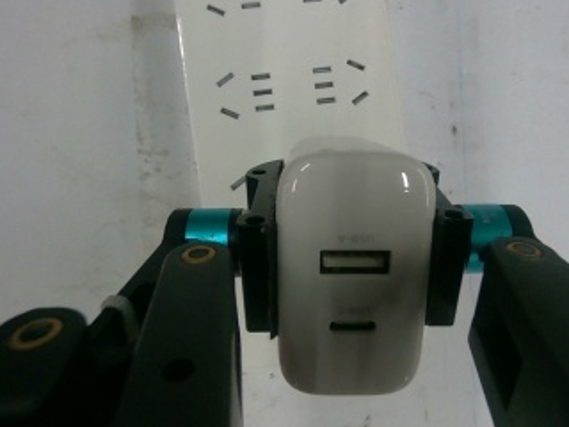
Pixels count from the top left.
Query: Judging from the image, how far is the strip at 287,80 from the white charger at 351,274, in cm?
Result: About 9.9 cm.
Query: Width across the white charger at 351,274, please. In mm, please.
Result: Something like 34 mm.
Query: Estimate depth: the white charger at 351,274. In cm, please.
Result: It's 8.8 cm away.
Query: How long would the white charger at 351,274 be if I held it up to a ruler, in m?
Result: I'd say 0.060 m.
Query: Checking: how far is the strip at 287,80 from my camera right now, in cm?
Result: The camera is 15.7 cm from the strip at 287,80.
